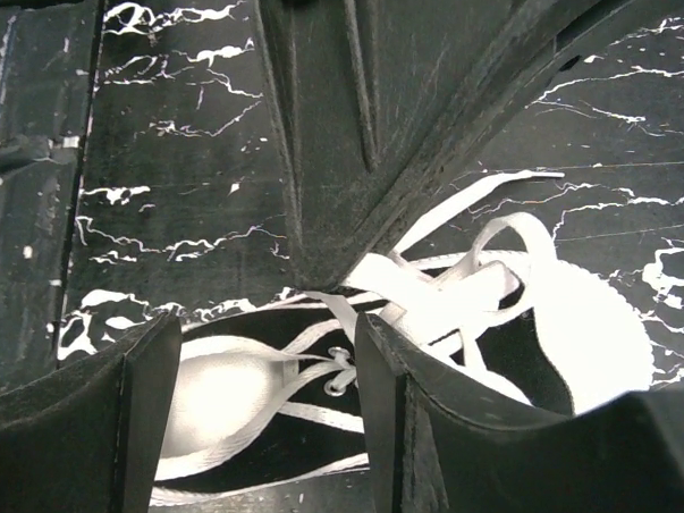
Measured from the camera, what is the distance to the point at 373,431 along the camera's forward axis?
11.5cm

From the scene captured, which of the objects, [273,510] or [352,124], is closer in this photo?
[352,124]

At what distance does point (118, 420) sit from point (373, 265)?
0.069 m

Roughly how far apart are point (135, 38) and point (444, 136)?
294mm

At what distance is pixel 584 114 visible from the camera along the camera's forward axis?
29.1 cm

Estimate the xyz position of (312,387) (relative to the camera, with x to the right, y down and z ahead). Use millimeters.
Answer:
(-12, 50, 186)

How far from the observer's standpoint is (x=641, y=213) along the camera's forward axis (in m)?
0.271

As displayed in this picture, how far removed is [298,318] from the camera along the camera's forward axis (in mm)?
193

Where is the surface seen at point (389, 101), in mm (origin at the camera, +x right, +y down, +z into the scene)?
(10, -33, 106)

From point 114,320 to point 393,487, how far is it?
21.1 cm

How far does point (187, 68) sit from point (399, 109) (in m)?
0.249

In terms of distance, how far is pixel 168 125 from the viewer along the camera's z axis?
296mm

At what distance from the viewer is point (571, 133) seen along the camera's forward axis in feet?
0.942

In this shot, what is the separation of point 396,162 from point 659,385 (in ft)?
0.680

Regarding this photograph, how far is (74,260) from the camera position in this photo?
26.9 centimetres

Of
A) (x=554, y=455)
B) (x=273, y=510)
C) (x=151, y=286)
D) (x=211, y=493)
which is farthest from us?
(x=151, y=286)

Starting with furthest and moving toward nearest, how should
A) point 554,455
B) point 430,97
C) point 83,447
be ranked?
point 430,97
point 83,447
point 554,455

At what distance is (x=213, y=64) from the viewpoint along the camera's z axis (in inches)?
12.18

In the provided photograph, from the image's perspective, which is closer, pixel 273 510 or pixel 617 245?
pixel 273 510

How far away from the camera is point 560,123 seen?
289 millimetres

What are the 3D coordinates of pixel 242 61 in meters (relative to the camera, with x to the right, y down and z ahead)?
(-0.064, -0.124, 0.309)

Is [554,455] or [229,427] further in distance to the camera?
[229,427]

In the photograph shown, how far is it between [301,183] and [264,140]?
18.2 centimetres
